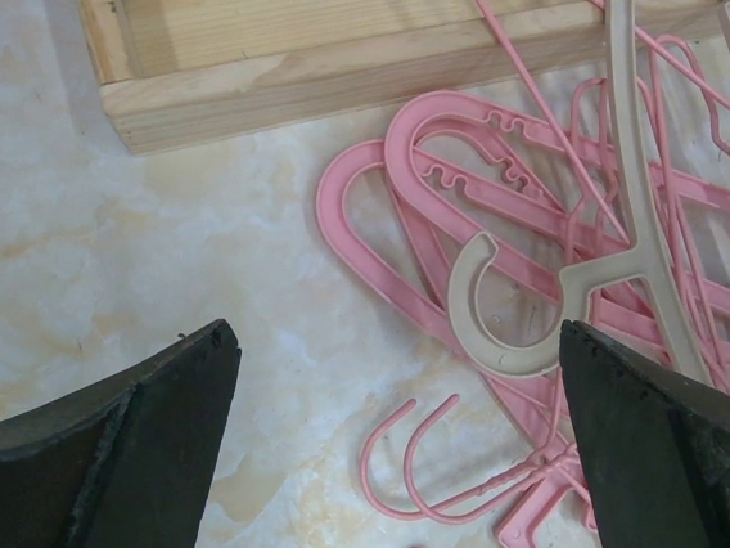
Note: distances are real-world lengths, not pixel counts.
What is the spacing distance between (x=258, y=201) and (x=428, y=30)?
13.0cm

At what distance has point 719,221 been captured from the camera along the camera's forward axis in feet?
1.18

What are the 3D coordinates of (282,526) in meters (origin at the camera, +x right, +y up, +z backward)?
(-0.042, -0.129, -0.289)

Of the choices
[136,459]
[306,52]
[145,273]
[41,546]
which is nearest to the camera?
[41,546]

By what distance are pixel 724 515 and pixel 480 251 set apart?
215 millimetres

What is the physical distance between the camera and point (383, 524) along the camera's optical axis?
0.973 ft

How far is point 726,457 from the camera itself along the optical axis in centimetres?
7.2

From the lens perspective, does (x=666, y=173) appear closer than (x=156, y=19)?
No

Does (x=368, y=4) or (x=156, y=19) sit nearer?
(x=156, y=19)

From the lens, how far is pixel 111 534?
8.8 cm

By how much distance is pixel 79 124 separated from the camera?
0.30 meters

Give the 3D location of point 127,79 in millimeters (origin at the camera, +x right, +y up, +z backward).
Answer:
(-109, 90, -260)

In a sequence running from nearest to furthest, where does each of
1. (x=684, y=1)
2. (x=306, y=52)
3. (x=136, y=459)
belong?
1. (x=136, y=459)
2. (x=306, y=52)
3. (x=684, y=1)

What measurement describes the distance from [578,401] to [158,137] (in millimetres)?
245

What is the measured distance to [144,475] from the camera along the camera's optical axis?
9.9 centimetres

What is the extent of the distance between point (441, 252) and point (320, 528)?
0.16m

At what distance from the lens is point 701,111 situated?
370 mm

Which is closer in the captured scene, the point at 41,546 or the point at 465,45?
the point at 41,546

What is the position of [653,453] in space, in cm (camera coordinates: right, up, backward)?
(4.9, -3.1, -9.2)

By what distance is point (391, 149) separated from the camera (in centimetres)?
31.3

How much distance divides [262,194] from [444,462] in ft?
0.59

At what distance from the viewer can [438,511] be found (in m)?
0.30

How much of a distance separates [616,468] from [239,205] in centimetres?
24.7
